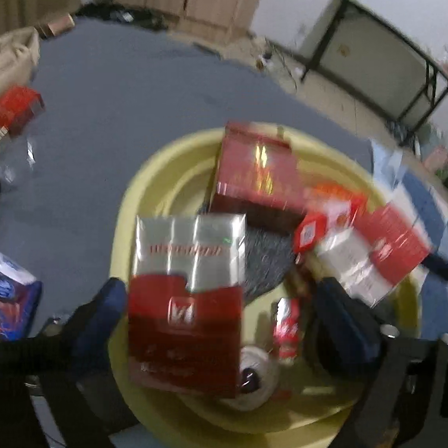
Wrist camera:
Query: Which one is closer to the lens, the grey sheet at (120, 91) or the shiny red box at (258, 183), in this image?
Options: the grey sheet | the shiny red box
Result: the shiny red box
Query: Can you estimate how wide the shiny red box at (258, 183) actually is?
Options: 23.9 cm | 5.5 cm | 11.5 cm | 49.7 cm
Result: 5.5 cm
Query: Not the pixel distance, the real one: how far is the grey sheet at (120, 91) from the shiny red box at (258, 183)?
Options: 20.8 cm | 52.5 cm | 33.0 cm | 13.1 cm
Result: 20.8 cm
